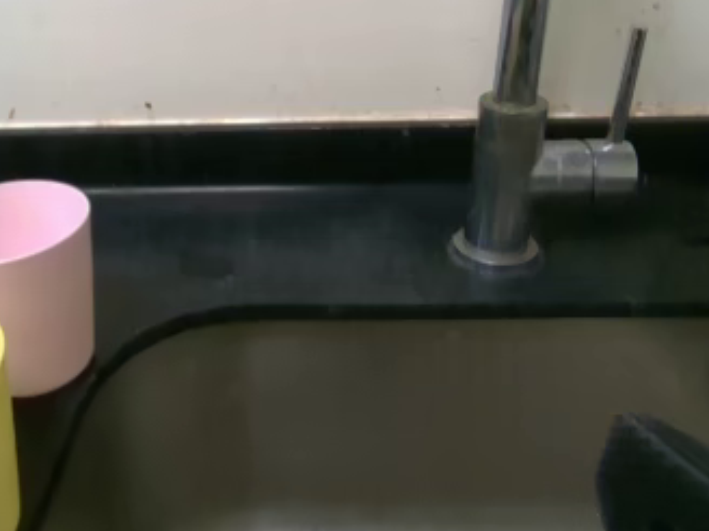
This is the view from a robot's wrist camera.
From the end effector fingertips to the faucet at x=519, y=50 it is 31.7 centimetres.
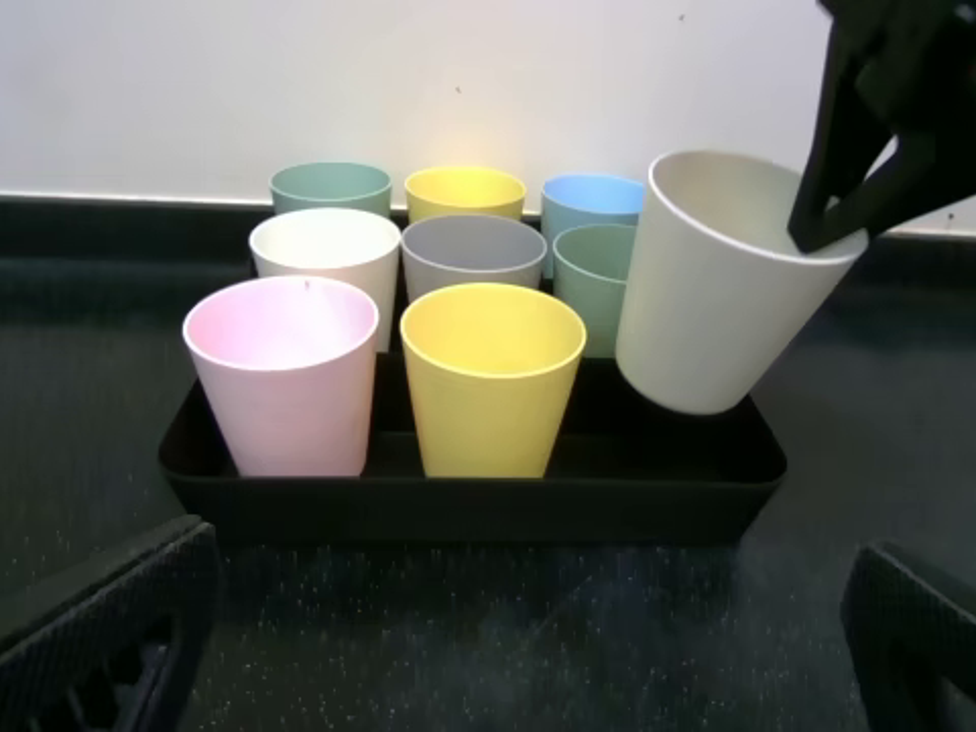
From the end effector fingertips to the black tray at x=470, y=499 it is 17.2 centimetres.
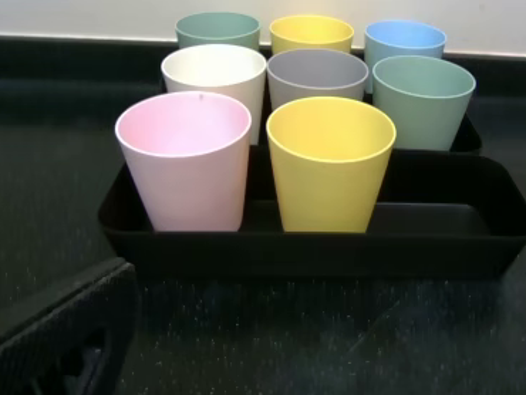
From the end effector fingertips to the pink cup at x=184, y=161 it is 16.2 centimetres.
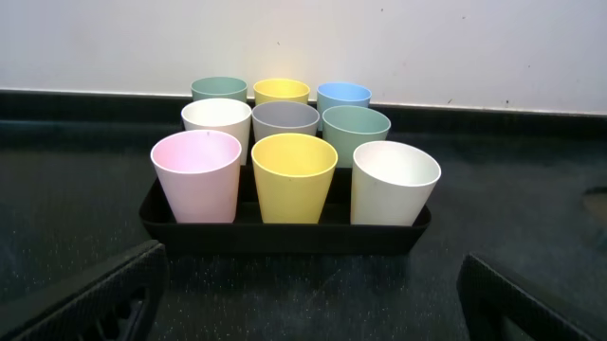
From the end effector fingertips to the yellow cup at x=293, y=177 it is 15.0 centimetres.
